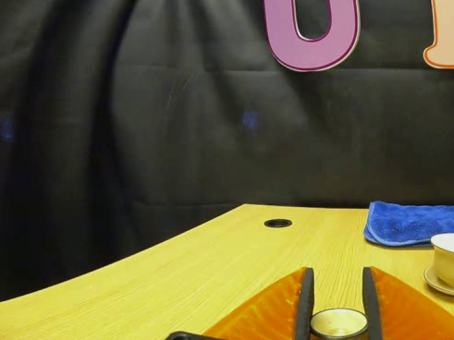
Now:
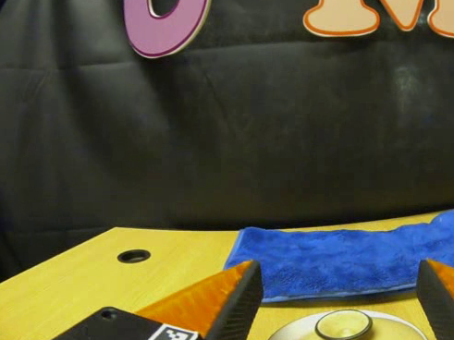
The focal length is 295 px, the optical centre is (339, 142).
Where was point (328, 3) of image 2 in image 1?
[441, 42]
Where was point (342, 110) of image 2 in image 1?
[446, 121]
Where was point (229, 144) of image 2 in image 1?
[361, 141]
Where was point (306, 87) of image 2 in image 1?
[421, 103]
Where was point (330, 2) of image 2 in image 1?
[442, 42]
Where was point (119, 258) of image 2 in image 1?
[266, 224]
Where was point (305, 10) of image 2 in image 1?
[424, 47]
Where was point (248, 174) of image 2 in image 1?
[372, 164]
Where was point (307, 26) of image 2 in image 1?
[426, 60]
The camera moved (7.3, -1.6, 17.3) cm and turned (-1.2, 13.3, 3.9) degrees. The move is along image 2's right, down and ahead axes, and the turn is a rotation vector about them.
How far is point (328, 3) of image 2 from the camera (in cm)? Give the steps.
In image 1: (441, 42)
Lens distortion: too large to triangulate
Depth ≈ 40.1 cm
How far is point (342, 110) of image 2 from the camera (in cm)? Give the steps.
In image 1: (446, 121)
Lens distortion: too large to triangulate
Depth ≈ 44.8 cm
